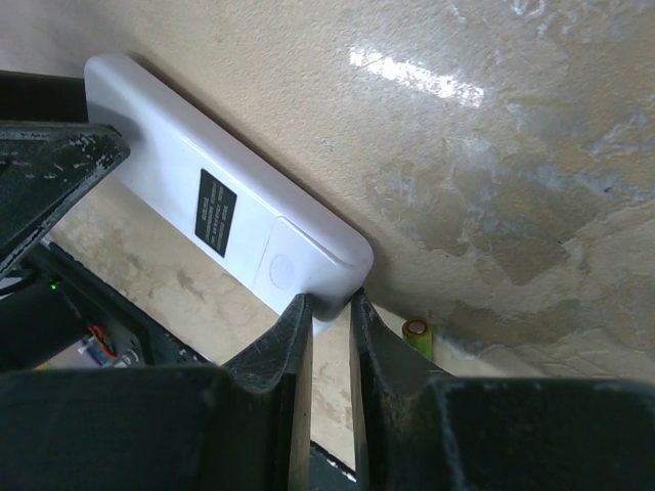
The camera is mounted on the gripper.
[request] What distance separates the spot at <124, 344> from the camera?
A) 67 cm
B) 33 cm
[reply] B
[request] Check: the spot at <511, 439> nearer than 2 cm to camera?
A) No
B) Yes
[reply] A
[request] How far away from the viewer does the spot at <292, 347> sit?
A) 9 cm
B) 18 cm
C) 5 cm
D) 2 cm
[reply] A
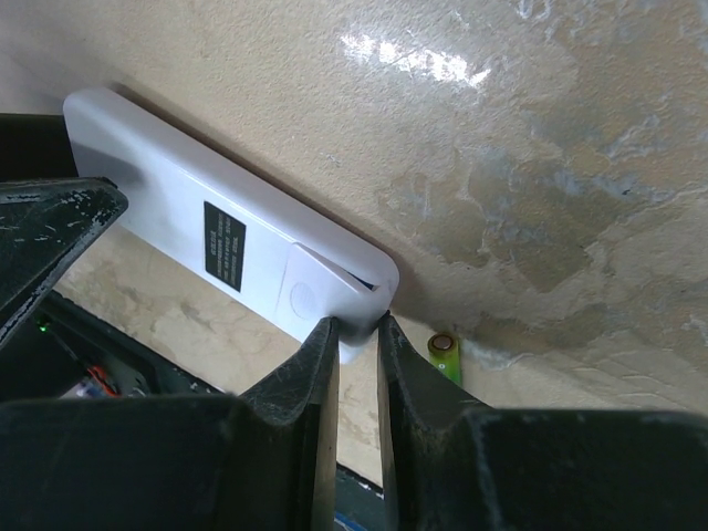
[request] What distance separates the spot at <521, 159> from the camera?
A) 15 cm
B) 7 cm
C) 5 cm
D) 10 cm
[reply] D
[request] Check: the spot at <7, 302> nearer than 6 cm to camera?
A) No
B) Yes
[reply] A
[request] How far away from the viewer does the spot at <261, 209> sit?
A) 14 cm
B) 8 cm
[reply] A
